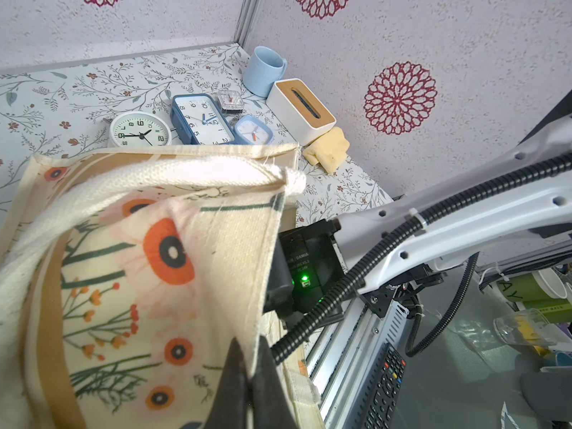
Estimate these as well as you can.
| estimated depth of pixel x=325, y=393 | 385 mm |
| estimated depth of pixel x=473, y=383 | 557 mm |
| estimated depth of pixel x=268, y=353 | 81 mm |
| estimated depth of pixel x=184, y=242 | 120 mm |
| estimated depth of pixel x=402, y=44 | 619 mm |
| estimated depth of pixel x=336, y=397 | 391 mm |
